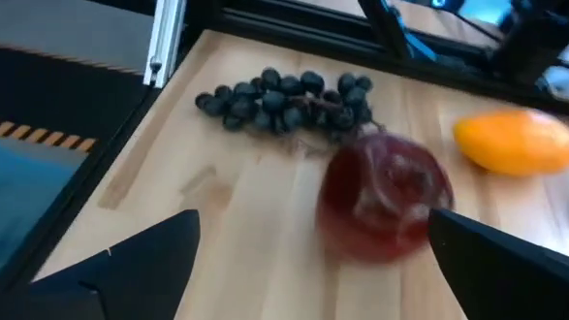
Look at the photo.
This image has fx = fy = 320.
Identify whether the small orange fruit is left or right of the gripper in the image.
Answer: right
